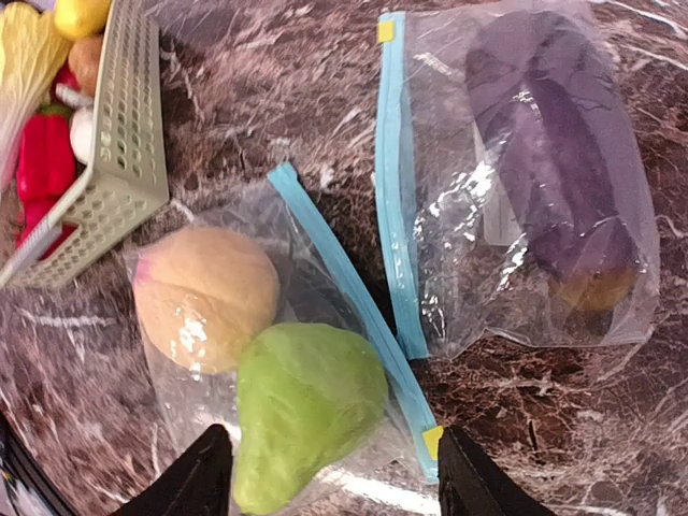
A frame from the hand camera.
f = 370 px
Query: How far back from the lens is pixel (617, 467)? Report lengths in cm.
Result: 12.9 centimeters
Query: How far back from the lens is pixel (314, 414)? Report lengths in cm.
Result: 12.9 centimeters
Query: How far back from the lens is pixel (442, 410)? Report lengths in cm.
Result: 17.2 centimeters
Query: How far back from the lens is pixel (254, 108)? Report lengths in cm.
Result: 25.7 centimeters
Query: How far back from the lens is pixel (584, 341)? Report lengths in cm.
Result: 12.9 centimeters
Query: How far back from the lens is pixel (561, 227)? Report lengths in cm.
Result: 12.1 centimeters
